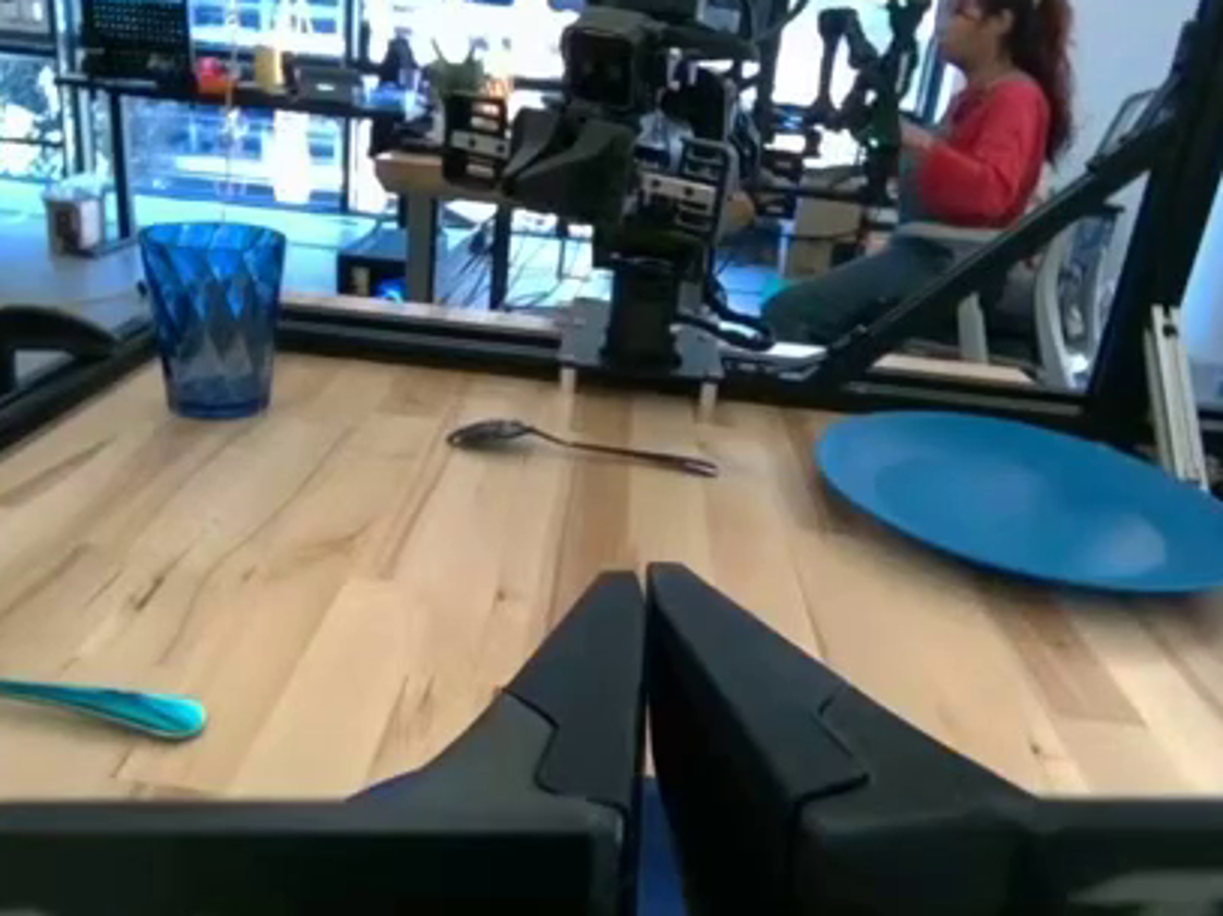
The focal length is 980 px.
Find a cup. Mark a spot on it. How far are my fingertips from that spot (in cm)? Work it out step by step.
Where the fingertips would meet: pixel (637, 611), depth ~ 11.0 cm
Cup: pixel (214, 262), depth ~ 58.3 cm
Forward = object depth - fingertip depth = 58.3 - 11.0 = 47.3 cm
Right of the fingertips ~ -20.9 cm
Down from the fingertips ~ -12.6 cm
Total distance = sqrt(forward**2 + right**2 + down**2) = sqrt(47.3**2 + (-20.9)**2 + (-12.6)**2) = 53.2 cm
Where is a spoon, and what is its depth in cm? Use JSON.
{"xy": [494, 430], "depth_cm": 64.0}
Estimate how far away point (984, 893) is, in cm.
3.9
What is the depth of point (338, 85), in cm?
389.2
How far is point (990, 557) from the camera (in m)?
0.506
